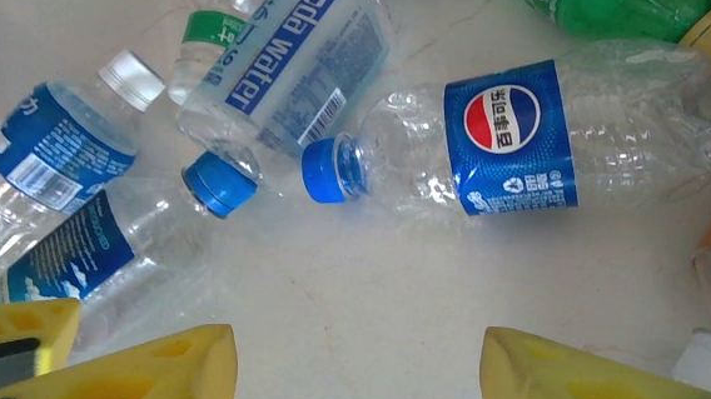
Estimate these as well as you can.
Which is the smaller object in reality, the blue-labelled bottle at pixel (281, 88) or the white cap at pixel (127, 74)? The white cap
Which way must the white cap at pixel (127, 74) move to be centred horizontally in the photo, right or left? Right
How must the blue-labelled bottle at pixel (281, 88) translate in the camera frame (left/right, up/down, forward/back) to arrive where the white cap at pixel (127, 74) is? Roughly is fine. Left: 9 cm, up: 2 cm, forward: 5 cm
